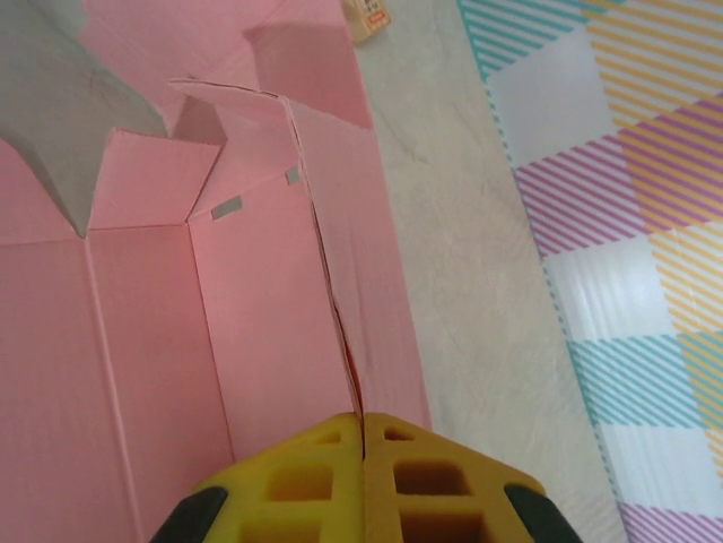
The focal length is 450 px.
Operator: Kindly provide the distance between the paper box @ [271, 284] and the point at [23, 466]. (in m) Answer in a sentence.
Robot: The Euclidean distance from the paper box @ [271, 284] to the point at [23, 466] measures 0.091 m.
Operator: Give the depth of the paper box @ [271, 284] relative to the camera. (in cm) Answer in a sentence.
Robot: In this image, the depth of the paper box @ [271, 284] is roughly 16.4 cm.
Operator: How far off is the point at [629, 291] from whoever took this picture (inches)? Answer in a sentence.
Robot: From where the picture was taken, the point at [629, 291] is about 14.9 in away.
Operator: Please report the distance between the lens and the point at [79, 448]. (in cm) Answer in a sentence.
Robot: The estimated depth of the point at [79, 448] from the camera is 14.0 cm.
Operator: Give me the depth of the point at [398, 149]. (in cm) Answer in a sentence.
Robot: The camera is separated from the point at [398, 149] by 28.8 cm.
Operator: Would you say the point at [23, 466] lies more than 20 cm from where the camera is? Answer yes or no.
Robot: no
